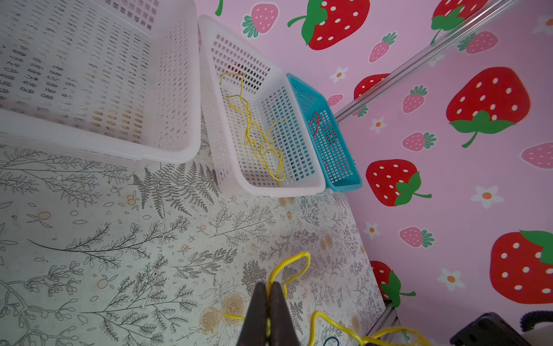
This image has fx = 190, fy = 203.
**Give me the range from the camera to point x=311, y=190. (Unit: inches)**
15.5 in or so.

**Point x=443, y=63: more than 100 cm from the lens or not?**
Nope.

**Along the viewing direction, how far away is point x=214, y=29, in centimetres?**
About 38.8 cm.

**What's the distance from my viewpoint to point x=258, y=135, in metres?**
Somewhere near 0.513 m.

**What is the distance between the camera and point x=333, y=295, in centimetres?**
It's roughly 49.0 cm from the lens.

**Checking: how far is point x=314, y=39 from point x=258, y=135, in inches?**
Straight line: 12.5 in.

